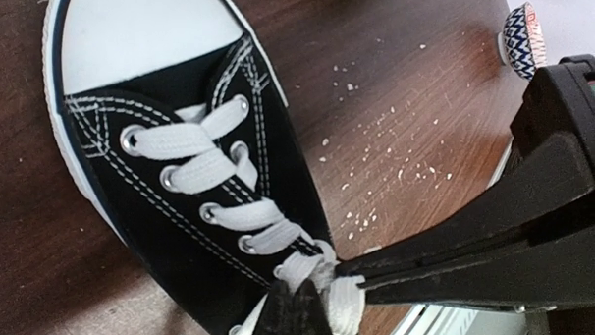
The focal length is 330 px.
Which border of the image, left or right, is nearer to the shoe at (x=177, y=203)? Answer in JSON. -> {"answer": "left"}
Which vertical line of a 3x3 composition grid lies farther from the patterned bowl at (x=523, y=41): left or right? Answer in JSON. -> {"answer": "left"}
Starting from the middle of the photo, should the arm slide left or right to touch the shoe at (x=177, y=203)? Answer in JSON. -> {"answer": "left"}
